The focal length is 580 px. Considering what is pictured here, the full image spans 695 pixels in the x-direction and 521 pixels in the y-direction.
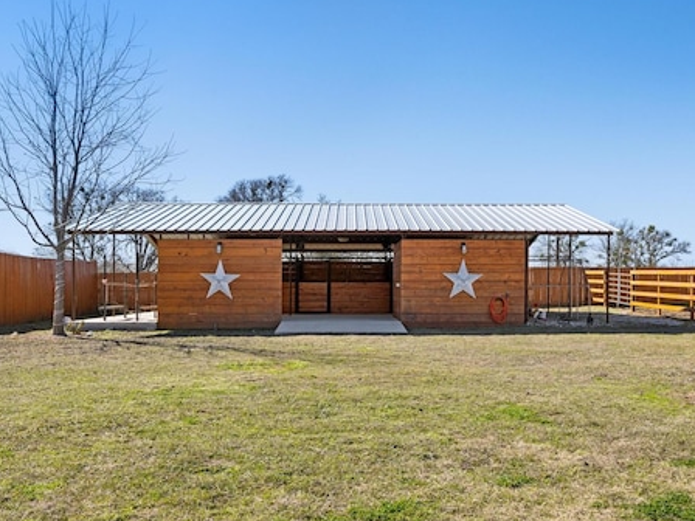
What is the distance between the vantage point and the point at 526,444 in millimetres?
4052

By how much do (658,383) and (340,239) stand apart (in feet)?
38.3

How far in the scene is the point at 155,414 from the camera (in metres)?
5.13

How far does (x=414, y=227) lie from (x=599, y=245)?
57.1ft

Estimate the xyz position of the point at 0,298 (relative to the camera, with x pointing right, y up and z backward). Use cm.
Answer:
(-870, -98, -1530)

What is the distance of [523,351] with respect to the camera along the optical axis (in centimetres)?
919

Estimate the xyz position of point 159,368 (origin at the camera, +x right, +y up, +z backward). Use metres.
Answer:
(-2.48, -1.44, -7.84)

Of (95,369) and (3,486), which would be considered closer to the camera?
(3,486)

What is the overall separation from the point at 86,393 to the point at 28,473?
2.63m

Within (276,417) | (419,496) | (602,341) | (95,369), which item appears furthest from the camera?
(602,341)

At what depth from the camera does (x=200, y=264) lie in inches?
551

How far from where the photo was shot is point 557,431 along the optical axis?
4.36m

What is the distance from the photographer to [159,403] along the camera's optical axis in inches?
219

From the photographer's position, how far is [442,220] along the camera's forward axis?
49.6 ft

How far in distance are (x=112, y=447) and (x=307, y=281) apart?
46.0ft

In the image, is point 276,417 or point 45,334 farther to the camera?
point 45,334

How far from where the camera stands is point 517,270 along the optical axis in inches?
549

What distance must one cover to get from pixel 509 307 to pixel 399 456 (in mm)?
10673

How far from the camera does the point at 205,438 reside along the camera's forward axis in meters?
4.34

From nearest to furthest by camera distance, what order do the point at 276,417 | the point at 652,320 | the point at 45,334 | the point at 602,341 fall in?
1. the point at 276,417
2. the point at 602,341
3. the point at 45,334
4. the point at 652,320

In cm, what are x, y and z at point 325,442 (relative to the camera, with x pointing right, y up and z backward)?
(-16, -132, -416)

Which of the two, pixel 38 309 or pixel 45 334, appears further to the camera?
pixel 38 309

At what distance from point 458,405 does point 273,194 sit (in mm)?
34477
